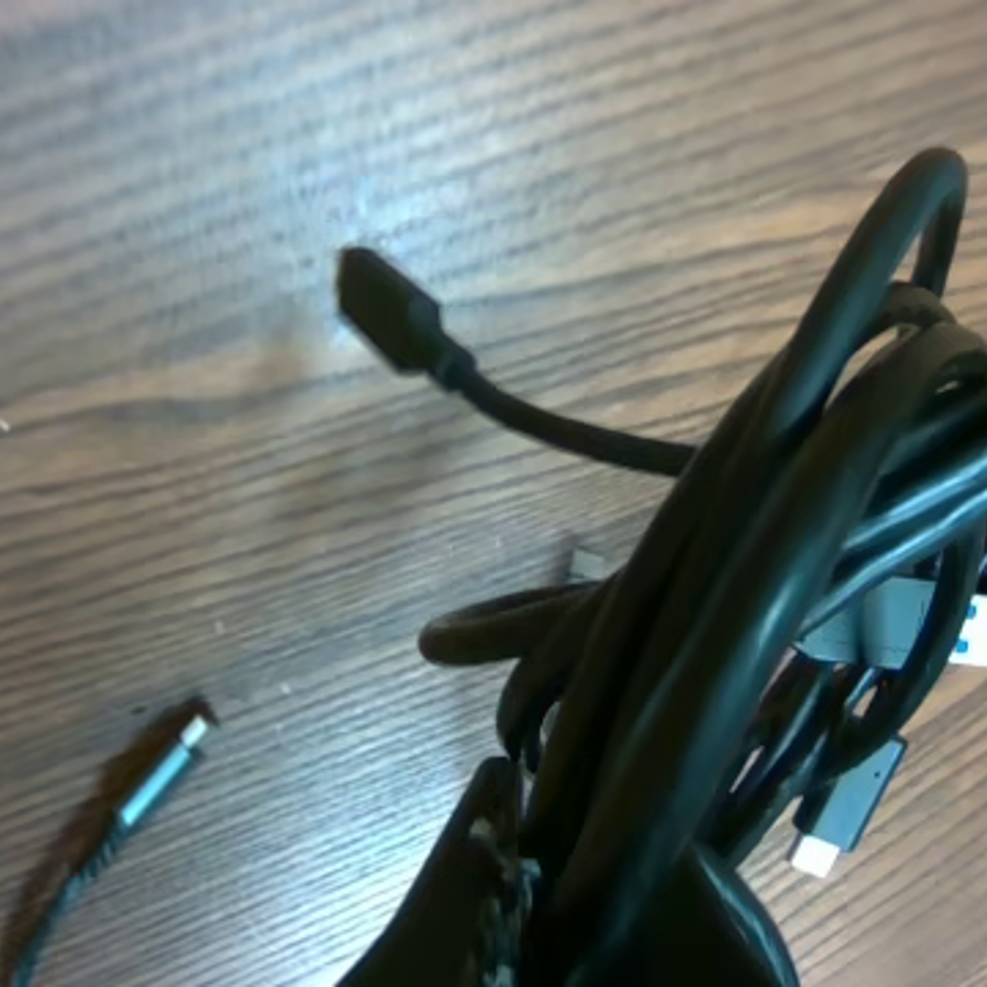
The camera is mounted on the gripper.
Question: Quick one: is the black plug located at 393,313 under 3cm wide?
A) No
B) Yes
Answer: B)

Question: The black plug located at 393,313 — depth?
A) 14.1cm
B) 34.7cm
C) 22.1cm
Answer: C)

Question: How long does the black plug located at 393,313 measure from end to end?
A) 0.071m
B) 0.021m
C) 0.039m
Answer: C)

